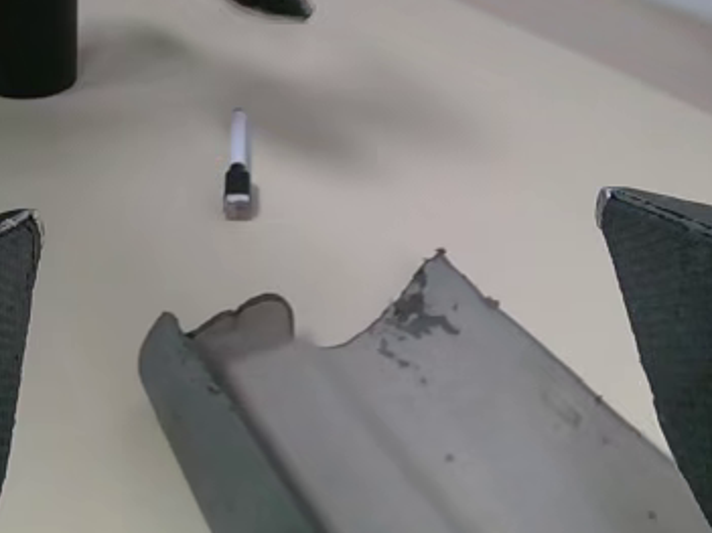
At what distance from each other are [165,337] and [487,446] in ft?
0.357

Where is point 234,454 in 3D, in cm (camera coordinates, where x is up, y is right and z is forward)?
(-5.1, -3.3, 22.2)

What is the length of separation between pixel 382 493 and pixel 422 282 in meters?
0.086

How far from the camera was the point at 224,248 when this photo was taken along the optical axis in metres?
0.350

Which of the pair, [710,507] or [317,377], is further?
[317,377]

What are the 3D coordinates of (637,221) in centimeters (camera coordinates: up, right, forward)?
(0.5, 3.1, 9.5)

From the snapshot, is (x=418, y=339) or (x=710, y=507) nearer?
(x=710, y=507)

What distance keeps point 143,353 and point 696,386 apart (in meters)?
0.198

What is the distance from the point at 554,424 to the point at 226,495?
0.104 m

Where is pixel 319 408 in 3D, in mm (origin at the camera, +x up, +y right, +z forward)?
(-47, -13, 274)

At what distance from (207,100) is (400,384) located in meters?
0.249

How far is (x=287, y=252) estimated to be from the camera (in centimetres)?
35.3

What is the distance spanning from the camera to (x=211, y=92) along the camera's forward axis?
0.480m

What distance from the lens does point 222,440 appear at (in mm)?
225

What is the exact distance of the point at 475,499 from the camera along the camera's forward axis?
26.1cm

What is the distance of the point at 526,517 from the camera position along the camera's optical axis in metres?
0.257

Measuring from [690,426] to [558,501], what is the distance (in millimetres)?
175

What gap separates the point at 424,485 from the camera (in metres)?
0.260

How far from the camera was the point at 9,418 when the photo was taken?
85mm

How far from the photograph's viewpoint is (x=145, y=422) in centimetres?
26.4
